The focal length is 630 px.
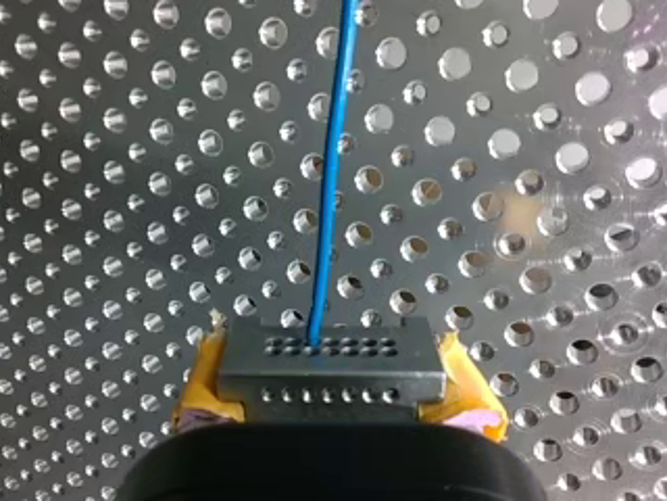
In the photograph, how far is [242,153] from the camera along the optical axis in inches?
8.80

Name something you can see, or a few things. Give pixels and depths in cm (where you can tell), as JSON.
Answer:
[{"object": "grey connector", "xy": [330, 358], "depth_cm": 10.9}, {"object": "blue cable", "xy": [332, 178]}]

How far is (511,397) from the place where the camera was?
8.66 inches

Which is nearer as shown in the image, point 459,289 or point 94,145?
point 459,289

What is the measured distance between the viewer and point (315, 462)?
0.07 meters

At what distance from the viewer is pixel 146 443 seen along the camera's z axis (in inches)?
11.19

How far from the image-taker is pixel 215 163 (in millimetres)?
228

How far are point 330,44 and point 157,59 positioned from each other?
6.4 cm

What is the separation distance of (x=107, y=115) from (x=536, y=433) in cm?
19.5

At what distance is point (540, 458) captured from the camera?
0.22 meters

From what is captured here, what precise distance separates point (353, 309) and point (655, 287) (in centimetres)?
9.8

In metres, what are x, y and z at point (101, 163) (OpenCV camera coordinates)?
(-0.090, -0.034, 0.244)

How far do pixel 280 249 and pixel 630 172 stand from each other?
11.8 centimetres

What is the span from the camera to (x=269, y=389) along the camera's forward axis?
0.348 ft

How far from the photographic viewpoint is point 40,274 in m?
0.27

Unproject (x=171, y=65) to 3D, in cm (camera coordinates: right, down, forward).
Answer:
(-5.7, -6.5, 22.2)

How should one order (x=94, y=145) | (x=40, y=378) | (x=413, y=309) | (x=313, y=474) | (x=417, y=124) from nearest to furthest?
(x=313, y=474)
(x=417, y=124)
(x=413, y=309)
(x=94, y=145)
(x=40, y=378)
